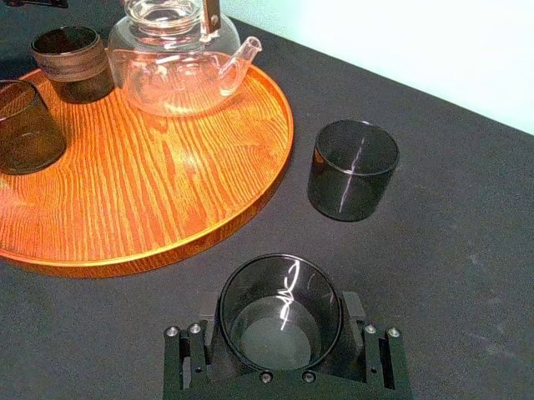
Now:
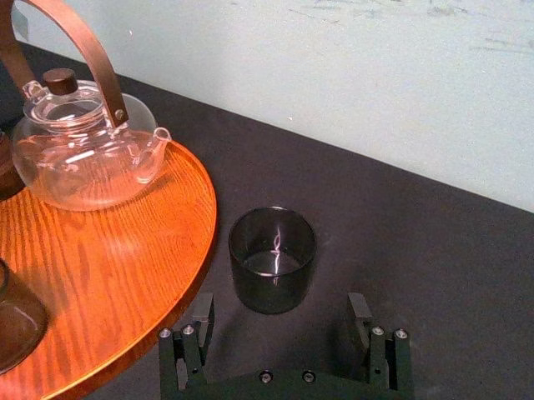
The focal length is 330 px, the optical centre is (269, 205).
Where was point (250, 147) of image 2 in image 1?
[322, 78]
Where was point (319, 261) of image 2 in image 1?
[389, 183]
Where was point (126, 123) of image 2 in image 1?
[217, 32]
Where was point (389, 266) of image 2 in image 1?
[457, 195]
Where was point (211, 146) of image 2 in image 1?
[283, 74]
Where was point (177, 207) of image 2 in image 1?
[252, 123]
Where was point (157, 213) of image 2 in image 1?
[234, 126]
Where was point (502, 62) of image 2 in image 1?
out of view
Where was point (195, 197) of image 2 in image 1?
[270, 116]
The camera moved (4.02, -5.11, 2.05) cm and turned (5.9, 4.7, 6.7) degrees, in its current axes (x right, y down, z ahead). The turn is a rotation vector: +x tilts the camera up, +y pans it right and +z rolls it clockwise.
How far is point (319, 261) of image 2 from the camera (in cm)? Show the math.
Match in image 1: (389, 183)
Lens distortion: small
Without the rotation = (389, 183) rotated by (-5.9, -4.7, -6.7) degrees = (358, 205)
Shift in y = 205 - 261 = -56 px
Pixels from centre = 205 - 205 = 0 px
Depth = (focal length * move down - pixels from centre * move ahead) / shift = (330 * (-5.11) - 0 * 2.05) / (-56) = (-1686.3 - 0) / (-56) = -1686.3 / (-56) = 30.1 cm
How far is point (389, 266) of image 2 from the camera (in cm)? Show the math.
Match in image 1: (457, 195)
Lens distortion: small
Without the rotation = (457, 195) rotated by (-5.9, -4.7, -6.7) degrees = (422, 209)
Shift in y = 209 - 266 = -57 px
Pixels from centre = 209 - 205 = 4 px
Depth = (focal length * move down - pixels from centre * move ahead) / shift = (330 * (-5.11) - 4 * 2.05) / (-57) = (-1686.3 - 8.2) / (-57) = -1694.5 / (-57) = 29.7 cm
